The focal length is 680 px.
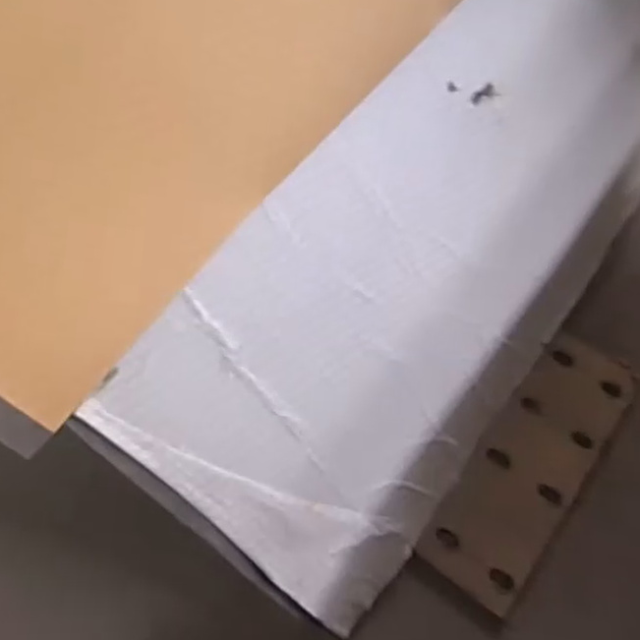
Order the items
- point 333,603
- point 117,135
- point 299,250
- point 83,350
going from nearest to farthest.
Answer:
point 83,350 → point 117,135 → point 299,250 → point 333,603

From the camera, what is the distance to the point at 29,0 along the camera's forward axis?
1.860ft

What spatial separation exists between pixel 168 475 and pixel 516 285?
0.51m

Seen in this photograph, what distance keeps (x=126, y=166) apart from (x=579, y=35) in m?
0.60

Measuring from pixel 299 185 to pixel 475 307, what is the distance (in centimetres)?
30.9

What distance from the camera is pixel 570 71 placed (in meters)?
0.85

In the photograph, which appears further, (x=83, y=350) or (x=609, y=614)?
(x=609, y=614)

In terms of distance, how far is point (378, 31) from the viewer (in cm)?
70.0

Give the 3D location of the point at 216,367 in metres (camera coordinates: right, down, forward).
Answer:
(-0.101, 0.045, 0.665)

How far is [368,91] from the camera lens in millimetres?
704

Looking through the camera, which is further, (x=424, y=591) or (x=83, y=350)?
(x=424, y=591)

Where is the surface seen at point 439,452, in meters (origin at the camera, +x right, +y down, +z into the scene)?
(0.150, 0.166, 0.872)

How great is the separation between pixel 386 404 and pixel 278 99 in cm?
36.1

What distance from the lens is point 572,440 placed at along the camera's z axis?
3.006ft

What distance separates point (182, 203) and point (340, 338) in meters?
0.23

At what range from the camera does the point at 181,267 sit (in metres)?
0.61

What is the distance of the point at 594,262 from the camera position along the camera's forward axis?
97.8 centimetres

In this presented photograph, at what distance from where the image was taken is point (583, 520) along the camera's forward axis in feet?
2.85

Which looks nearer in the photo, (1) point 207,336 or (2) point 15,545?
(1) point 207,336

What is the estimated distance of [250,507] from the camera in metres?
0.71

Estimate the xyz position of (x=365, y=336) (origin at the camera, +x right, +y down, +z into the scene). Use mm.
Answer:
(50, 17, 758)

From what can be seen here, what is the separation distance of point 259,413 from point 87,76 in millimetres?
360

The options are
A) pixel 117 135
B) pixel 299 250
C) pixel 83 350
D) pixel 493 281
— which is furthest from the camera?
pixel 493 281
